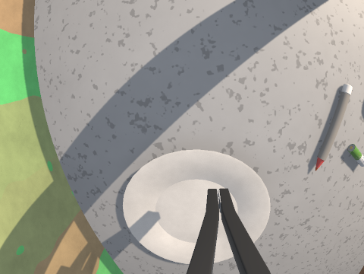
Operator: If the end effector wanted to touch the battery, how should it shift along each of its own axes (inches)?
Robot: right: 8.6 inches, then up: 0.1 inches, then forward: 2.4 inches
